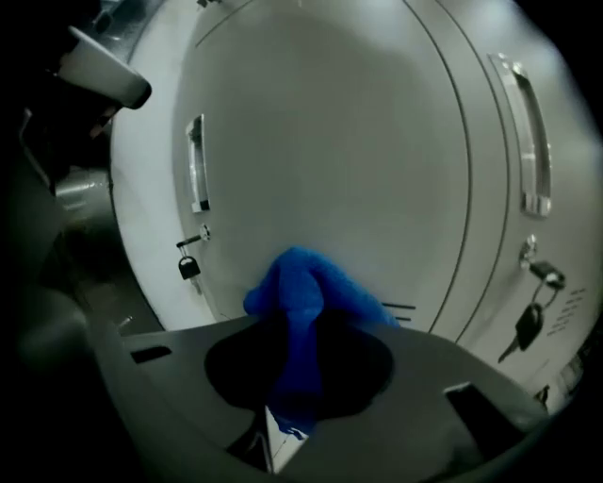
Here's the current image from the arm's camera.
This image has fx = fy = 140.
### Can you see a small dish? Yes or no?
no

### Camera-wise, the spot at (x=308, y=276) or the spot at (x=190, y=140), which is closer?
the spot at (x=308, y=276)

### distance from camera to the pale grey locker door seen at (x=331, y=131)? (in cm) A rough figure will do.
about 7 cm

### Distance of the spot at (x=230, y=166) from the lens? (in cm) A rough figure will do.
about 11 cm

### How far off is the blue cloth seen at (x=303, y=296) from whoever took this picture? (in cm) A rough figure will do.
about 8 cm

